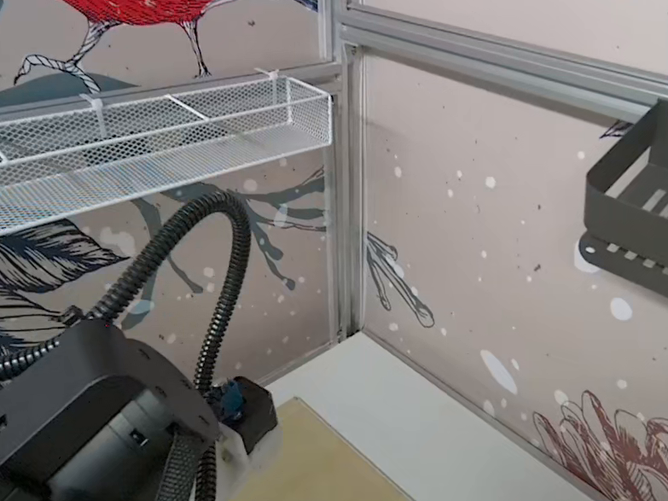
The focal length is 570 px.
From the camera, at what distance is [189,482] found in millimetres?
242

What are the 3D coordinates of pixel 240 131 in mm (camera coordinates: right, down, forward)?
(-93, -116, 633)

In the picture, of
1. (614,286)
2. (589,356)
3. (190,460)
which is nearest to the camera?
(190,460)

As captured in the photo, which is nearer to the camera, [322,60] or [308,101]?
[308,101]

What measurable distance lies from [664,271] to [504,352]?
36.4cm

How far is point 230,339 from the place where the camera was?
0.804 metres

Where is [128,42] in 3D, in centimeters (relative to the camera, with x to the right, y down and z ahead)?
(-19.0, -18.3, 59.4)

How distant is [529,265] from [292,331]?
38.1cm

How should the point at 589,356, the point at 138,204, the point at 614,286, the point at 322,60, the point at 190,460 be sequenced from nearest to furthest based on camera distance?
the point at 190,460, the point at 614,286, the point at 589,356, the point at 138,204, the point at 322,60

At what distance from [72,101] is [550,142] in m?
0.451

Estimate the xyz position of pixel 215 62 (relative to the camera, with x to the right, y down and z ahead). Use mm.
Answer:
(-121, -186, 654)

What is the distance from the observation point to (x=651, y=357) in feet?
1.788

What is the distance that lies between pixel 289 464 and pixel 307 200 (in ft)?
1.065

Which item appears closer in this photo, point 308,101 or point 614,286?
point 614,286

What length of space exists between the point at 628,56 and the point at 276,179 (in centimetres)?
43.6

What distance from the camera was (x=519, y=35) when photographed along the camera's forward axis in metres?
0.558

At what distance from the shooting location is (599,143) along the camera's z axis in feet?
1.730

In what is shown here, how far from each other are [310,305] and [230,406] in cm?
53.1

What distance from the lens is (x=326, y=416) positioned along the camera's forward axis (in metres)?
0.726

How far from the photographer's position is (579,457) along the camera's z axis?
64.7 centimetres

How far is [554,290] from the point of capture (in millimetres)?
616

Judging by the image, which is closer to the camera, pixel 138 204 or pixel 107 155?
pixel 107 155

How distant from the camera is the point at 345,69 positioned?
73.0cm
